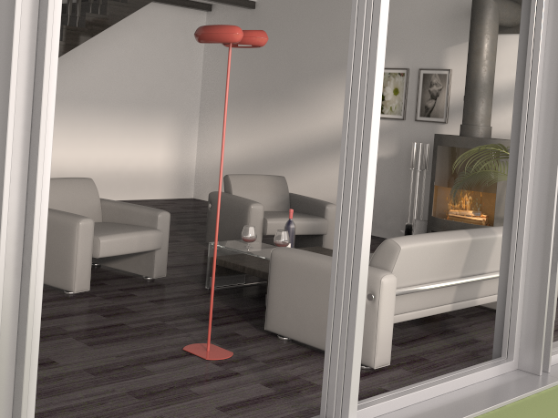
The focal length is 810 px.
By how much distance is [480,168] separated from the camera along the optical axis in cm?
716

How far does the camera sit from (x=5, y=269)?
7.33 ft

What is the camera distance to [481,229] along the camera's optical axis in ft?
16.9

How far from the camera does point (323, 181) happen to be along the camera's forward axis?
9925 mm

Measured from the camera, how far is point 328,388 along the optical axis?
11.7 feet

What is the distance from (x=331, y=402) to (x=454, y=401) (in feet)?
2.74

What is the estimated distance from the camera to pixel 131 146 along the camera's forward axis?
1069 centimetres

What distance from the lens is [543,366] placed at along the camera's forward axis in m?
4.72

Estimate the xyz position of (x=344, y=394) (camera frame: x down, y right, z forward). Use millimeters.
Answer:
(774, 269, 3515)

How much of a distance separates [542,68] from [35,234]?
10.6 ft

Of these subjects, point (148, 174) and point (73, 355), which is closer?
point (73, 355)

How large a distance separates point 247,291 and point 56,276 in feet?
4.65

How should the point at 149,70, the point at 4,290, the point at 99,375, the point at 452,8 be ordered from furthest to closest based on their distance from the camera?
the point at 149,70 > the point at 452,8 > the point at 99,375 > the point at 4,290

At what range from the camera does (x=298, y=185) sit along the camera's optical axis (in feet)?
33.5

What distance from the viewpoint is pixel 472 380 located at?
4.37 meters

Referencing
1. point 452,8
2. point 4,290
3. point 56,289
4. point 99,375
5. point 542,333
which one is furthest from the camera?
point 452,8

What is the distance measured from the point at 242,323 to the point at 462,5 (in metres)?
4.90

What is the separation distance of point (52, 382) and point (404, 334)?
2.36m

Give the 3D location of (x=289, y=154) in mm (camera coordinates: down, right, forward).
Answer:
(-697, 132, 10296)

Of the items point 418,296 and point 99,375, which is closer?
point 99,375

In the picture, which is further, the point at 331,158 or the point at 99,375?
the point at 331,158

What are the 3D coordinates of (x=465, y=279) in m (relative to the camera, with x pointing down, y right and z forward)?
(0.42, 1.13, 5.09)

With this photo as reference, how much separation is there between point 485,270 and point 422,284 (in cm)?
70
